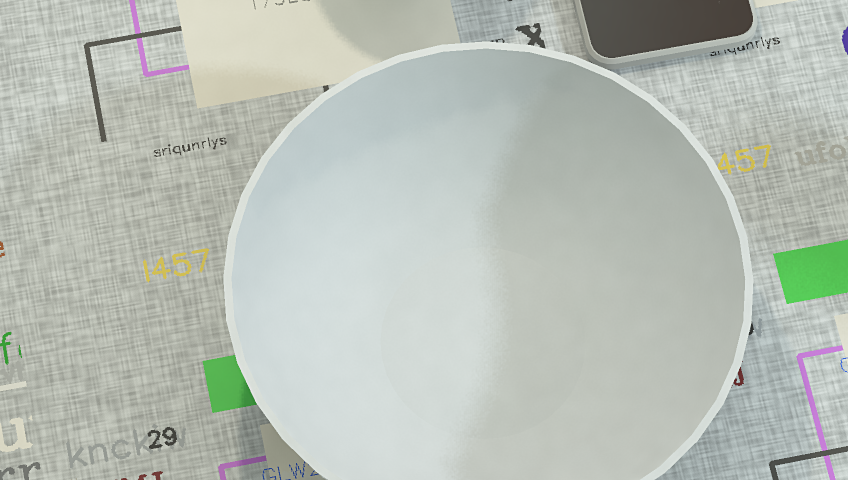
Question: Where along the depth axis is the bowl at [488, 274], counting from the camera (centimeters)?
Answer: 118.5 centimetres

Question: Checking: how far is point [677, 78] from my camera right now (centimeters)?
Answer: 122.4 centimetres

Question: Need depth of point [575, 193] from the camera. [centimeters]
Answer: 118.4 centimetres

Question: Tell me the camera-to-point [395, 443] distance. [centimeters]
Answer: 115.3 centimetres

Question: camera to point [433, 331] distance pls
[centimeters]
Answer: 117.6 centimetres

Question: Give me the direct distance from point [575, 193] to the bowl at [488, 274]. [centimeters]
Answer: 4.6 centimetres

